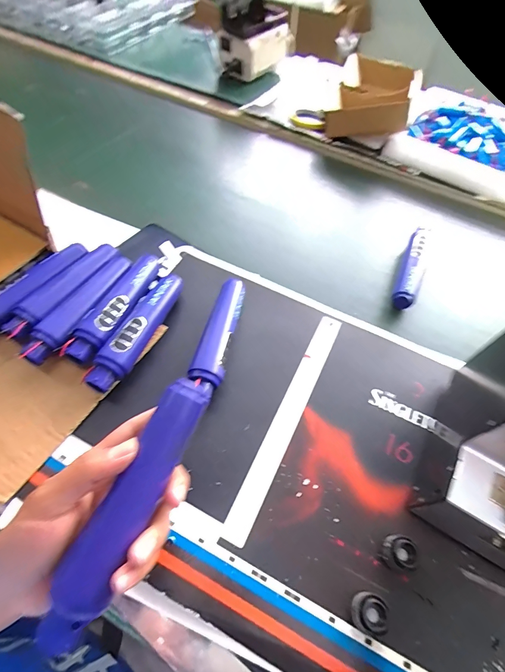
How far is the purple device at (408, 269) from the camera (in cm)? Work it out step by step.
Endpoints: (424, 228), (397, 311)
True size ≈ 13.6 cm
Size in the image = √((424 - 397)² + (311 - 228)²) = 87 px
Focal length ≈ 340 px
Distance = focal length · true size / size in the image = 340 · 13.6 / 87 = 53.1 cm
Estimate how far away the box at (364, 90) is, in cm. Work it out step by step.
Endpoints: (324, 111), (408, 111)
True size ≈ 18.3 cm
Size in the image = 408 - 324 = 84 px
Distance = focal length · true size / size in the image = 340 · 18.3 / 84 = 74.1 cm
